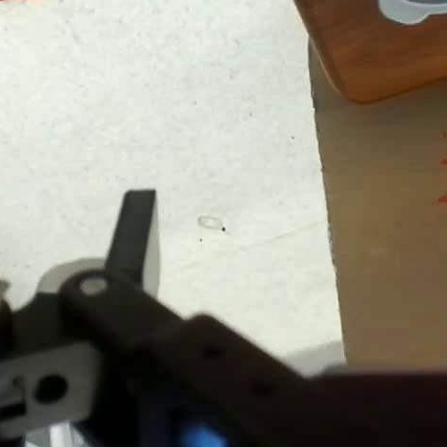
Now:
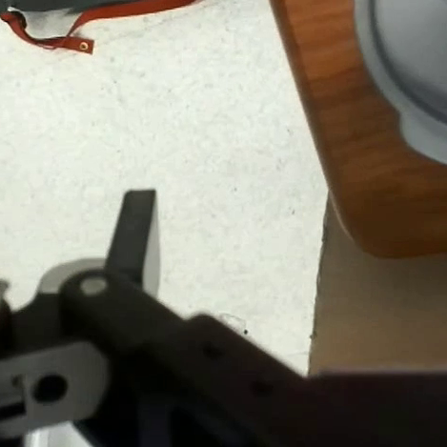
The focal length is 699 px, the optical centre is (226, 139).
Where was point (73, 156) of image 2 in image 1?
[38, 98]
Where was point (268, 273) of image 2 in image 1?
[235, 173]
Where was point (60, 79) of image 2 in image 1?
[13, 27]
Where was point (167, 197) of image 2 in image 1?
[133, 121]
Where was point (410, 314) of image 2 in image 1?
[390, 136]
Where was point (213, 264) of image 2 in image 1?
[184, 174]
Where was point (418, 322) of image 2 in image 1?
[397, 139]
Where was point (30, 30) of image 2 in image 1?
out of view
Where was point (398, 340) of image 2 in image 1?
[386, 153]
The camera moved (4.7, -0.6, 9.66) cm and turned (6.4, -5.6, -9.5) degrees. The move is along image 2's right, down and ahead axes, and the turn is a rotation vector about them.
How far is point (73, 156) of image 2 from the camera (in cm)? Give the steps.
Same point in image 1: (38, 98)
Lens distortion: small
Corrected for the turn = (38, 98) rotated by (-6.4, 5.6, 9.5) degrees = (112, 152)
Disparity in x = 112 - 73 = 39 px
Pixels from centre = 112 - 226 = -114 px
Depth = (focal length * move right - pixels from centre * move ahead) / disparity = (699 * 4.7 - (-114) * 9.66) / 39 = (3285.3 - (-1101.24)) / 39 = 4386.54 / 39 = 112.5 cm
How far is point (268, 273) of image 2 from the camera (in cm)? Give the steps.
Same point in image 1: (235, 173)
Lens distortion: small
Corrected for the turn = (235, 173) rotated by (-6.4, 5.6, 9.5) degrees = (292, 259)
Disparity in x = 292 - 268 = 24 px
Pixels from centre = 292 - 226 = 66 px
Depth = (focal length * move right - pixels from centre * move ahead) / disparity = (699 * 4.7 - 66 * 9.66) / 24 = (3285.3 - 637.56) / 24 = 2647.74 / 24 = 110.3 cm
